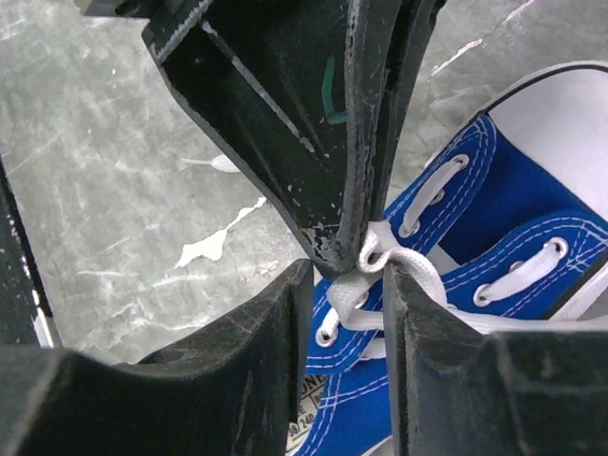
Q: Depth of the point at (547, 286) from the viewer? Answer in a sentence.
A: The distance from the camera to the point at (547, 286) is 17 cm.
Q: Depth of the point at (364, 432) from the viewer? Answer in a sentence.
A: The distance from the camera to the point at (364, 432) is 18 cm.
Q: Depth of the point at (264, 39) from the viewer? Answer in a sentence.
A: The distance from the camera to the point at (264, 39) is 12 cm.
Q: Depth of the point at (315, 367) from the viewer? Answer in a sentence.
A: The distance from the camera to the point at (315, 367) is 18 cm.
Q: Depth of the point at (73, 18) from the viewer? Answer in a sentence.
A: The distance from the camera to the point at (73, 18) is 37 cm.
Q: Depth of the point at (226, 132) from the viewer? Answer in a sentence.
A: The distance from the camera to the point at (226, 132) is 14 cm.
